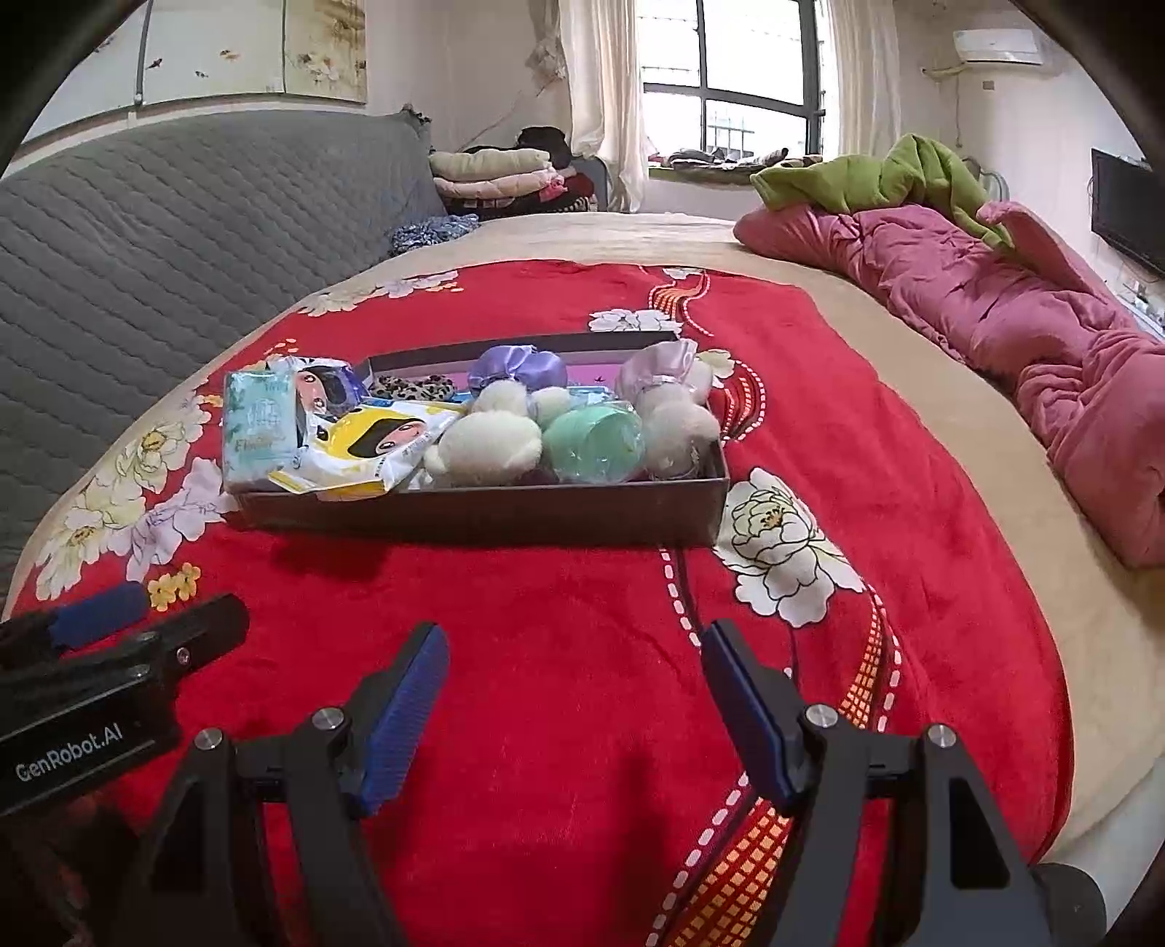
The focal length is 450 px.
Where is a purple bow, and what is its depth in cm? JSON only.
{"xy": [531, 366], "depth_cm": 24.6}
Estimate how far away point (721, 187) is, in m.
2.138
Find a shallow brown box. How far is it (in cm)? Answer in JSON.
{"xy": [645, 511], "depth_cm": 21.0}
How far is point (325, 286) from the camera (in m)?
0.877
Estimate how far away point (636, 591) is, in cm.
19.9
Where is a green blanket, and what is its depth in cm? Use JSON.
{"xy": [827, 186], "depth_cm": 67.8}
